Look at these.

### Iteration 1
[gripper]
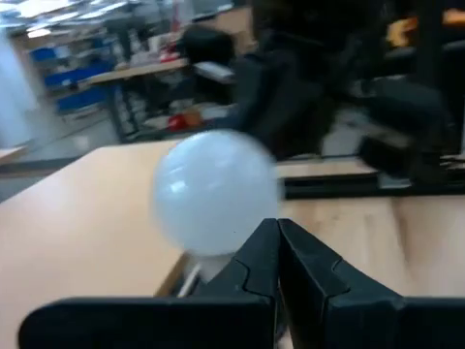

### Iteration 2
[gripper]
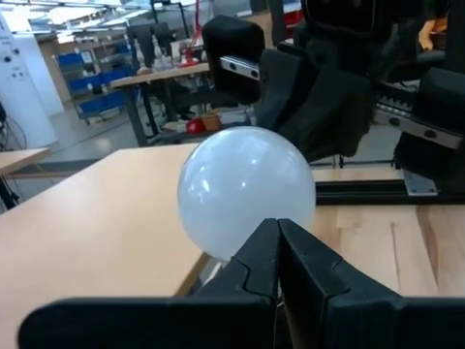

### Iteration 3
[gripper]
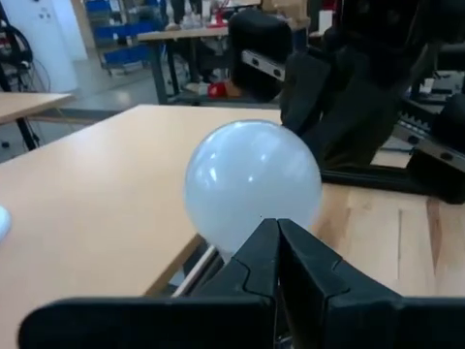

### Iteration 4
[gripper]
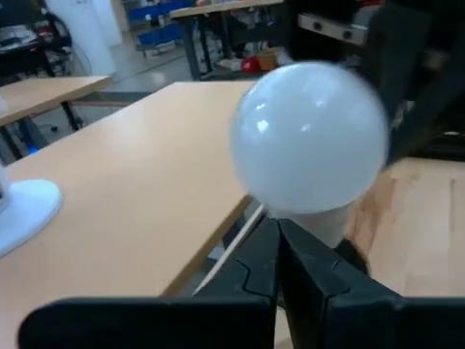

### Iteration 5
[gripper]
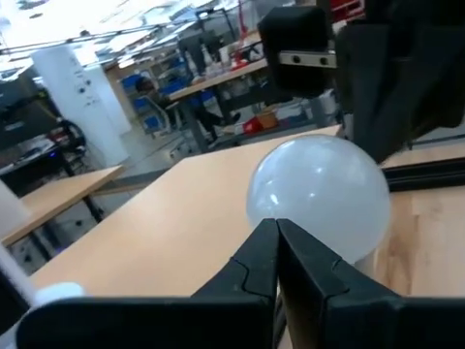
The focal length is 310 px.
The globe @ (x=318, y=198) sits 10.9 centimetres from the camera.
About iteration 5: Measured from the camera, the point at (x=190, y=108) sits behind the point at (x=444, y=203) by 261.8 centimetres.
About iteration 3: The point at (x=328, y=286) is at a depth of 6.0 centimetres.
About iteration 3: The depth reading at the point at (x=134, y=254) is 51.8 centimetres.
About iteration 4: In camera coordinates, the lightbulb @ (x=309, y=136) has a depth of 12.3 centimetres.
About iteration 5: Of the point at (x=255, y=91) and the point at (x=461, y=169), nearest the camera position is the point at (x=461, y=169).
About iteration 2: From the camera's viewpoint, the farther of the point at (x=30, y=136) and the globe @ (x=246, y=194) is the point at (x=30, y=136).
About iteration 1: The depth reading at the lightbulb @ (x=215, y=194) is 13.4 centimetres.
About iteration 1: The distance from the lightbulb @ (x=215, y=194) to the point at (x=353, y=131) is 11.6 centimetres.
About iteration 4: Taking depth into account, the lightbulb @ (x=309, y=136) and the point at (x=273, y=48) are 288.2 centimetres apart.
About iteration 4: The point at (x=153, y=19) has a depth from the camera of 539.3 centimetres.
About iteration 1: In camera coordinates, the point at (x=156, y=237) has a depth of 63.7 centimetres.
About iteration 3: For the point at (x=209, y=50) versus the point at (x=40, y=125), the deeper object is the point at (x=40, y=125).
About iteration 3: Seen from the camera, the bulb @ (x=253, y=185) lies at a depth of 13.1 centimetres.
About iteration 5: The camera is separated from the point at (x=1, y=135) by 217.1 centimetres.
